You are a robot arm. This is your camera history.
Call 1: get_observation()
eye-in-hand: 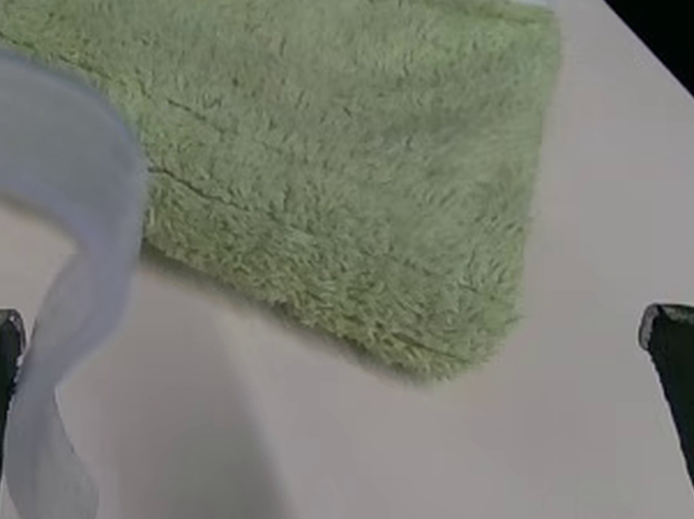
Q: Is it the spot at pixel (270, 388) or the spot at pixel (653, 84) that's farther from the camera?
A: the spot at pixel (653, 84)
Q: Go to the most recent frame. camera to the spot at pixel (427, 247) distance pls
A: 201 mm
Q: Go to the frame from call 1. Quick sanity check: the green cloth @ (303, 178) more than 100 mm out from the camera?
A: yes
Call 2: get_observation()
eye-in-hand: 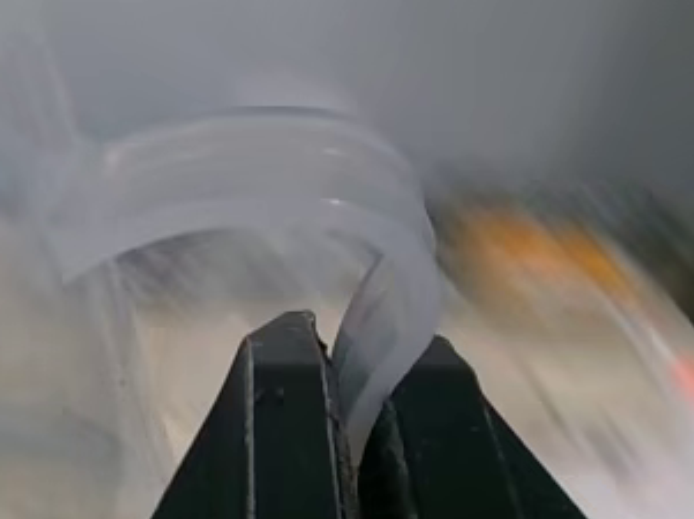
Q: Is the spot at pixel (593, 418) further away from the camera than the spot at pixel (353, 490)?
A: yes
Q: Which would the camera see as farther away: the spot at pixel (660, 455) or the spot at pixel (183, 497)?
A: the spot at pixel (660, 455)
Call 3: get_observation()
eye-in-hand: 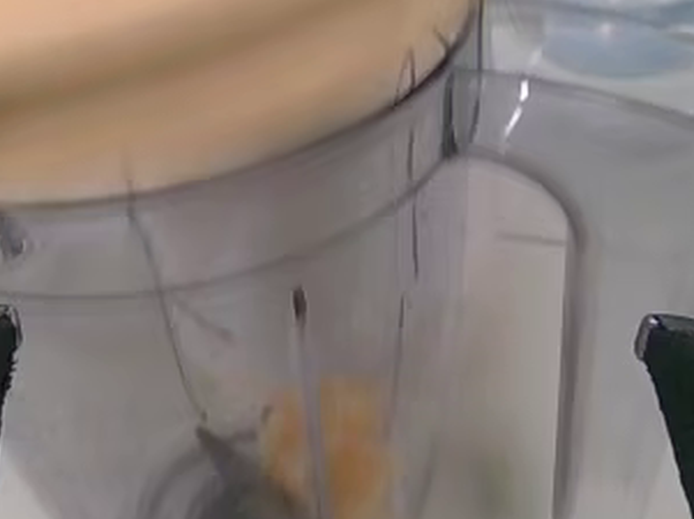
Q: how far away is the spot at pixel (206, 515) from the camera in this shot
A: 219 mm
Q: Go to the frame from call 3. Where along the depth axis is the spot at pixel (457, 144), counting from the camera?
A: 161 mm
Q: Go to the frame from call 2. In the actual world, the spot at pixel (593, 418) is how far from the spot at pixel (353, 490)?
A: 407 mm
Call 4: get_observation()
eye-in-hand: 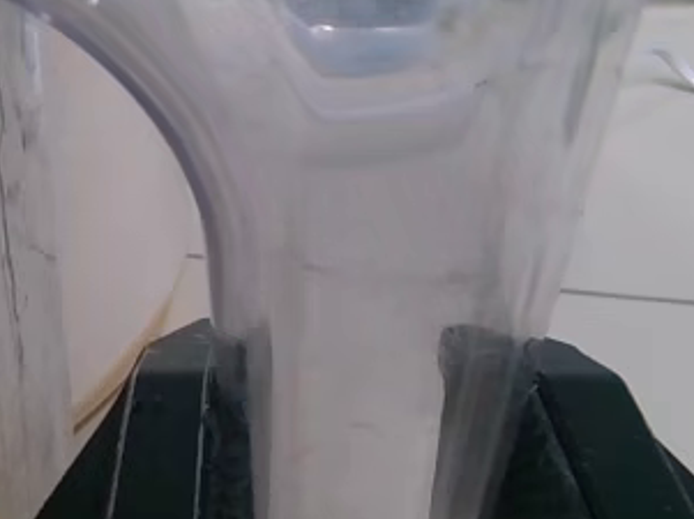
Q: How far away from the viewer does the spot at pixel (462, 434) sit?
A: 77 mm
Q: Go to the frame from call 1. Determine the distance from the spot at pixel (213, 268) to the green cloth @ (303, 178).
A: 27 mm
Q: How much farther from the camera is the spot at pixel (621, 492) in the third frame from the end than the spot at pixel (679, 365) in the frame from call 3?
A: 310 mm
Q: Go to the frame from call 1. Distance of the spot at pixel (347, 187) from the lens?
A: 192 mm
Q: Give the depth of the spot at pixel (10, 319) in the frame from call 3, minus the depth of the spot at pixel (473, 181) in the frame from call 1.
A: -125 mm
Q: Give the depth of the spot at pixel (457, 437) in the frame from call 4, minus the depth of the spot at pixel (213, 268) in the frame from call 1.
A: -99 mm
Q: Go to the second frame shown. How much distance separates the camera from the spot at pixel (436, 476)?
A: 68 mm
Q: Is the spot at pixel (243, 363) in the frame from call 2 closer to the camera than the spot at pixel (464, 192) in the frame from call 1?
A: yes
